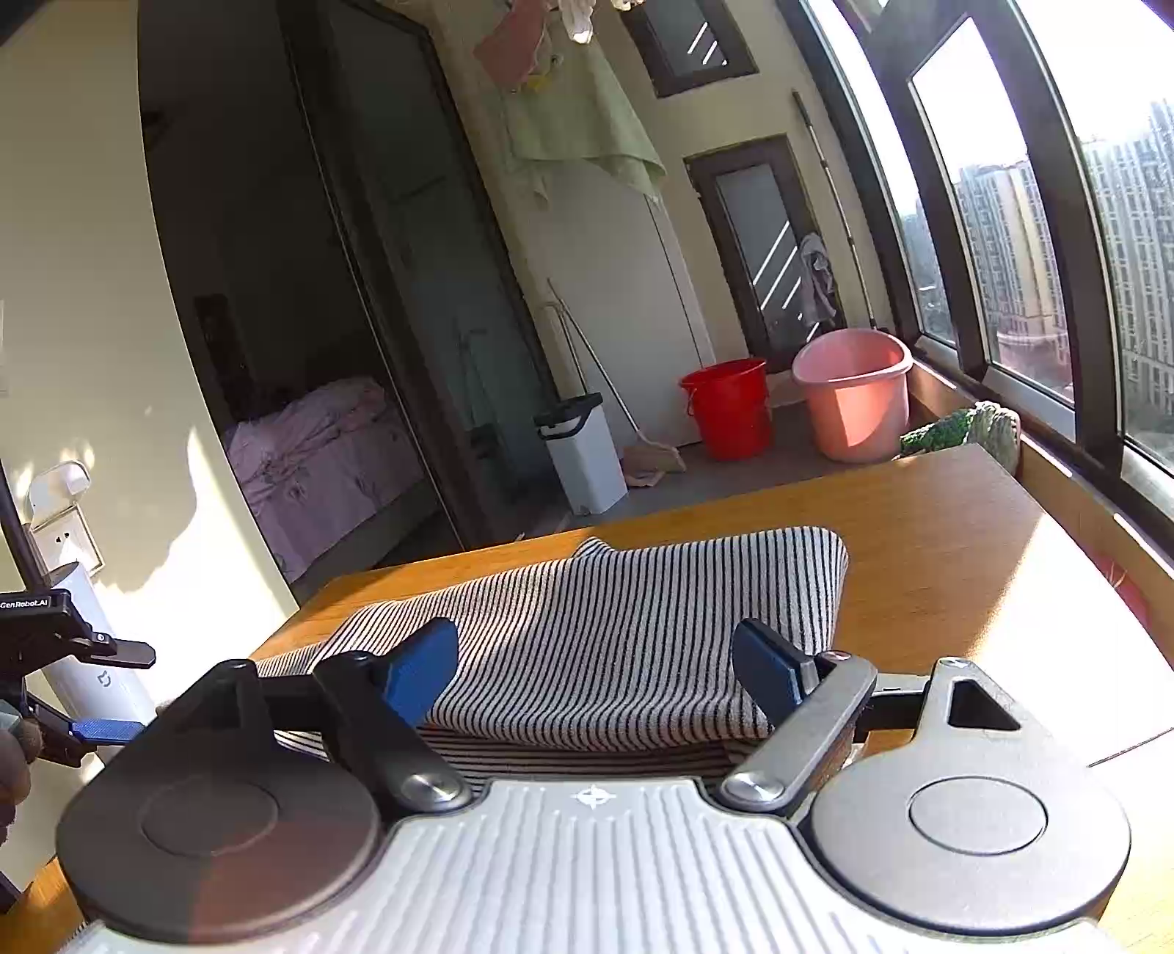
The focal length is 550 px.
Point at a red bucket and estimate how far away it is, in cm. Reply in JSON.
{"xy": [727, 395], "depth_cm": 191.6}
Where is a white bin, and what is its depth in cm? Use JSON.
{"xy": [577, 435], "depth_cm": 185.4}
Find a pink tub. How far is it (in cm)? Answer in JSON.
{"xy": [866, 382], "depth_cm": 149.1}
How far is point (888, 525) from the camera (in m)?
0.273
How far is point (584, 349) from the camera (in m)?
2.135
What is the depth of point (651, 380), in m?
2.225
